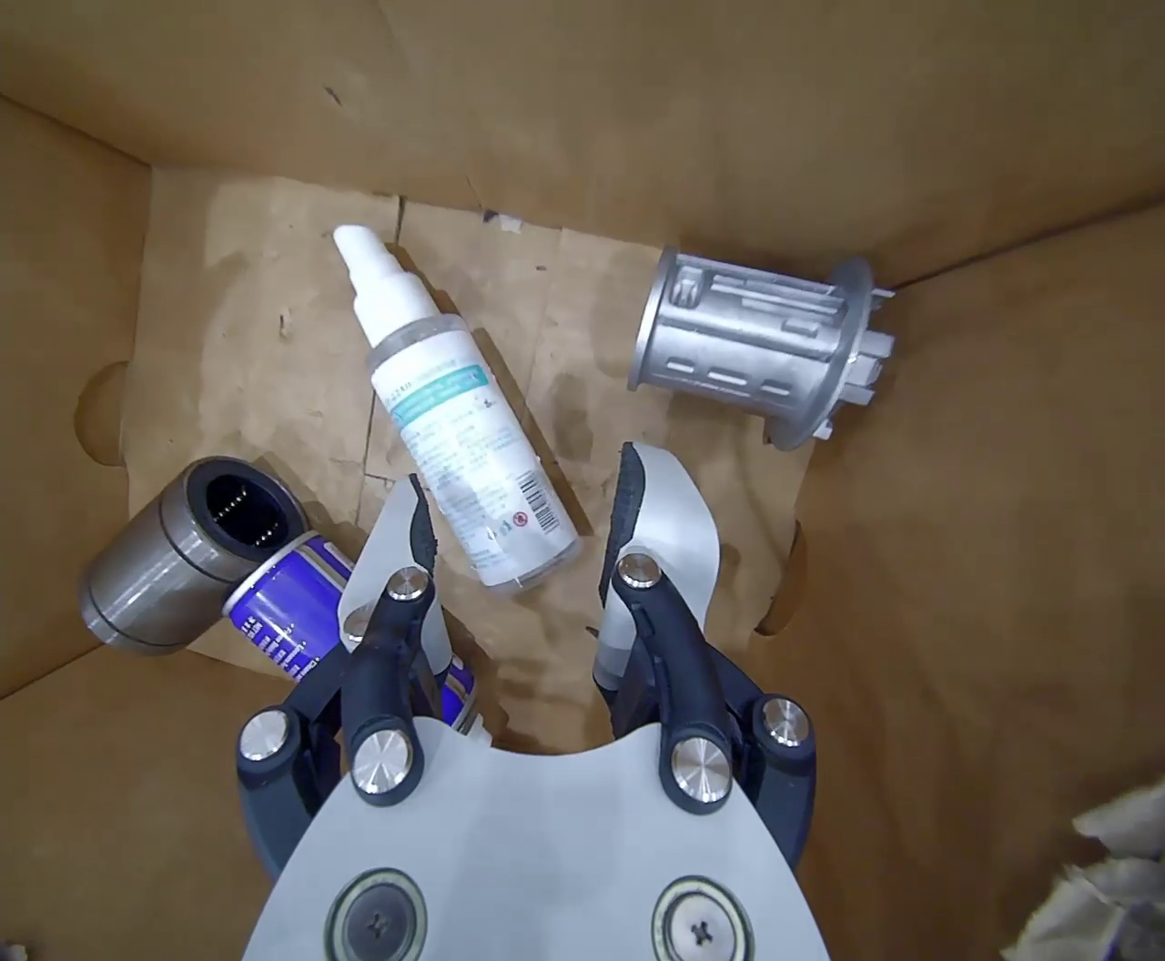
1. Let me know the depth of the steel sleeve.
[a] 0.247m
[b] 0.415m
[c] 0.147m
c
2. I'm about to grab the white bottle. How wide is it?
[a] 0.229m
[b] 0.124m
[c] 0.067m
[d] 0.037m
d
3. Range to the white bottle?
[a] 0.014m
[b] 0.142m
[c] 0.066m
[d] 0.031m
b
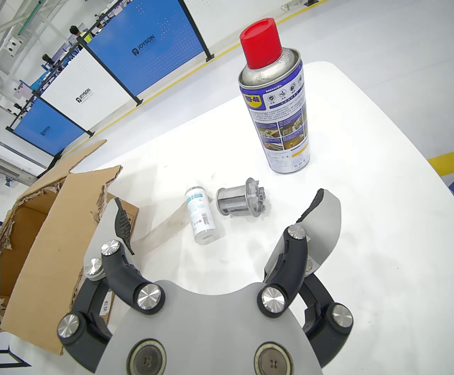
4. Let me know the depth of the small white bottle.
[a] 0.173m
[b] 0.276m
b
5. I'm about to grab the small white bottle. How wide is it?
[a] 0.037m
[b] 0.061m
a
6. Range to the spray can?
[a] 0.079m
[b] 0.120m
[c] 0.182m
c
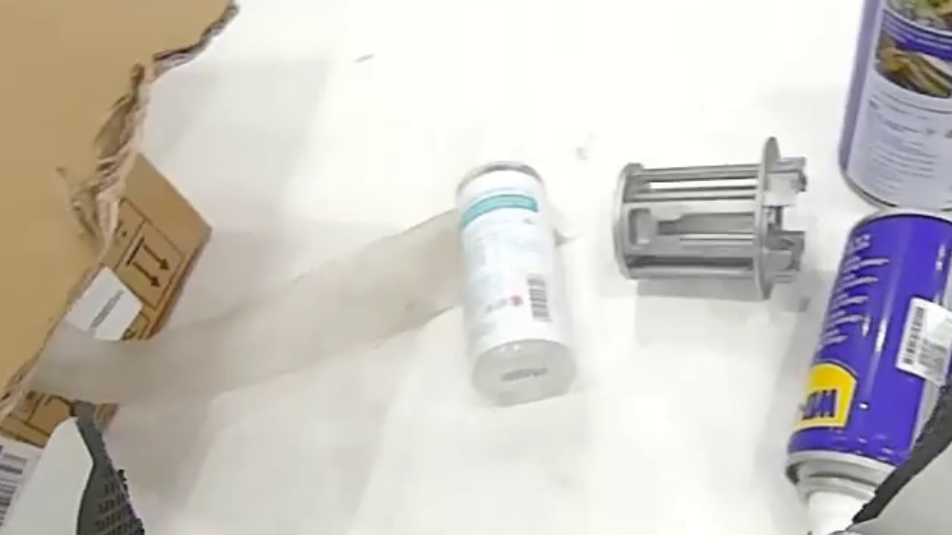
7. Let me know the depth of the white bottle.
[a] 0.279m
[b] 0.141m
[c] 0.392m
[d] 0.199m
a
8. Range to the small blue can?
[a] 0.066m
[b] 0.119m
[c] 0.214m
[d] 0.037m
c
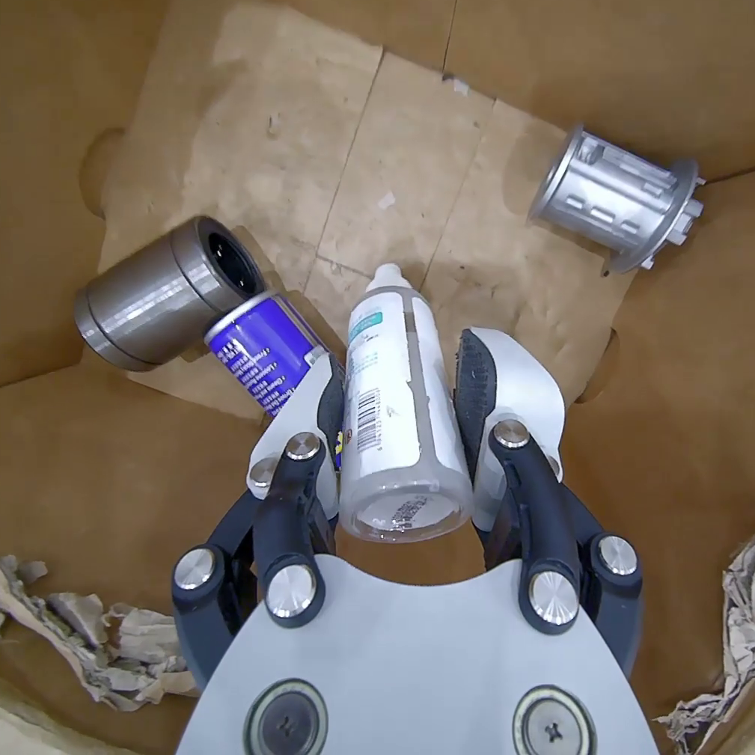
9. Let me know the depth of the white squeeze bottle.
[a] 0.701m
[b] 0.359m
[c] 0.094m
[d] 0.184m
c
10. Range to the blue can?
[a] 0.165m
[b] 0.354m
[c] 0.759m
[d] 1.628m
a
